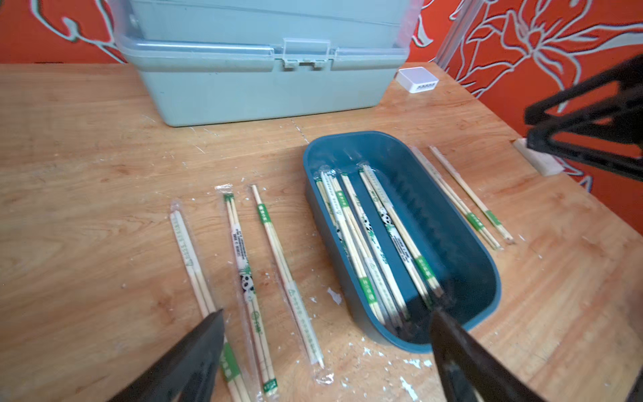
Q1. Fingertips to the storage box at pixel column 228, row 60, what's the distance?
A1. 29.8 cm

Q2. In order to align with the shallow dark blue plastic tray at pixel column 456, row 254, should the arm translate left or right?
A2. right

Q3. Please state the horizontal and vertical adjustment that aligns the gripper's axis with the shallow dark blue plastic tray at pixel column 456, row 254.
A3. 16.2 cm right, 9.9 cm down

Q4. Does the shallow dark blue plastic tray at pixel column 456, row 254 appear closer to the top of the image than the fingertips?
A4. yes

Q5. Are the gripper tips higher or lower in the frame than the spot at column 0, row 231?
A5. lower

